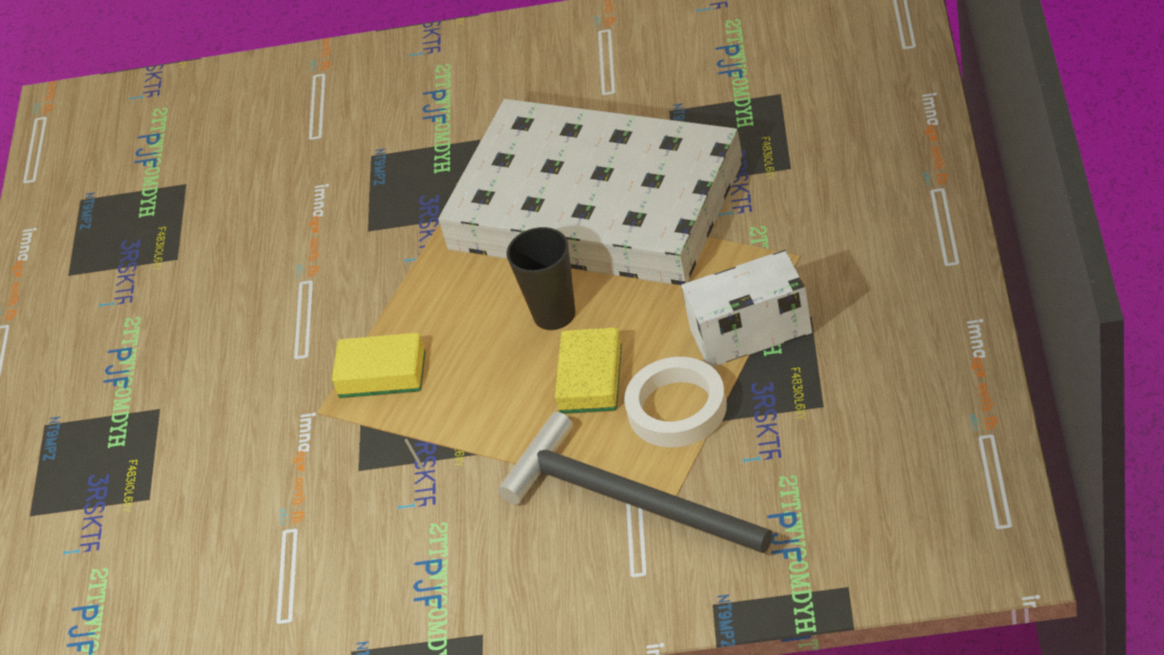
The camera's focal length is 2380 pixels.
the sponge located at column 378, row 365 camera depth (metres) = 2.6
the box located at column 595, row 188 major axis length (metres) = 0.3
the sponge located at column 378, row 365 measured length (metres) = 0.1
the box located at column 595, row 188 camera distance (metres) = 2.7
